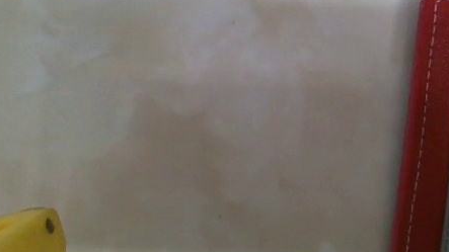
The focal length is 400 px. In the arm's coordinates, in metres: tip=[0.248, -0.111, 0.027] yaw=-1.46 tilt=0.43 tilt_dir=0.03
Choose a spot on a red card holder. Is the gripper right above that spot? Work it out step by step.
Red card holder: at (444, 12)
Spot straight below the gripper: (257, 207)
Error right in the image ~ 0.049 m
Error up in the image ~ 0.054 m
Image right, in the arm's axes = (cos(yaw), sin(yaw)) = (cos(-1.46), sin(-1.46)) = (0.111, -0.994)
Image up, in the arm's axes = (-sin(yaw), cos(yaw)) = (0.994, 0.111)
Move = error right * image right + error up * image up = 0.049 * (0.111, -0.994) + 0.054 * (0.994, 0.111) = (0.059, -0.043) m
Goal = tip + move = (0.248, -0.111) + (0.059, -0.043) = (0.307, -0.154) m
Length of the move = sqrt(0.059**2 + (-0.043)**2) = 0.073 m
Lined up (within 0.02 m)? 0.073 >= 0.02, so no
